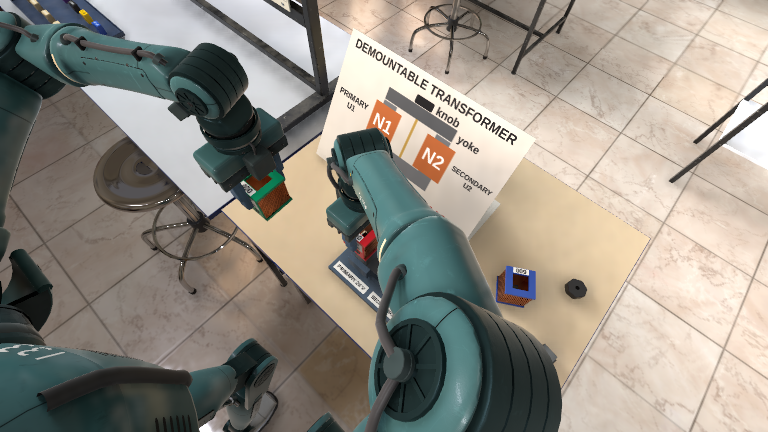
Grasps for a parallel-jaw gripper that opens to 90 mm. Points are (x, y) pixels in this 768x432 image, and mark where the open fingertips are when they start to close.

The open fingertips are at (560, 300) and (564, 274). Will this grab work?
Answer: No

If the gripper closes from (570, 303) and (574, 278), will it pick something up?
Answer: Yes

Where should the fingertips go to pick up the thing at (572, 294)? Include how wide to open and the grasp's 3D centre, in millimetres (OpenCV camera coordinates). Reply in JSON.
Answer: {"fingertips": [[563, 279], [583, 303]], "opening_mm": 59, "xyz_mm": [390, 155, 740]}

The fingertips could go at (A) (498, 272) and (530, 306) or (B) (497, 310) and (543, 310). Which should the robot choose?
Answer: A

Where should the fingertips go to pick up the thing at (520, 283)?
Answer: [[493, 281], [537, 289]]

